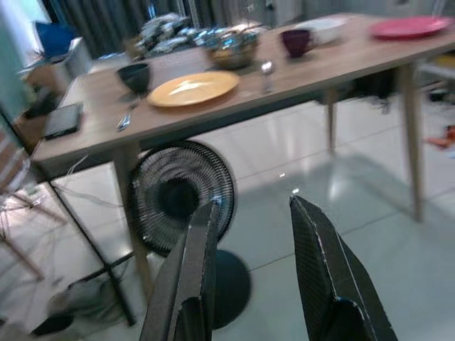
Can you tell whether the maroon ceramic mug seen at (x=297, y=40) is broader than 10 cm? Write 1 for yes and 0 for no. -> 0
